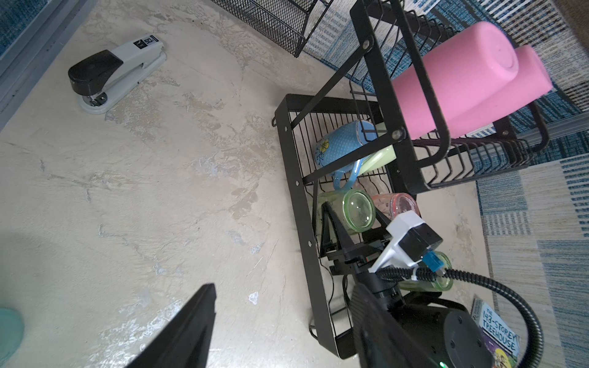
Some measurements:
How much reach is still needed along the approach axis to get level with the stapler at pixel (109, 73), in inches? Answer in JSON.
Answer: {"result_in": 9.9}
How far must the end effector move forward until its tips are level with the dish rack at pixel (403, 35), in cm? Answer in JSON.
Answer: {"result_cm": 15.6}
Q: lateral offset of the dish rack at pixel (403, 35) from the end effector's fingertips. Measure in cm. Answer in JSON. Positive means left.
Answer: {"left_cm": -10.7}
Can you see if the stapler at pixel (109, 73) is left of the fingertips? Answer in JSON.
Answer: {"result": true}
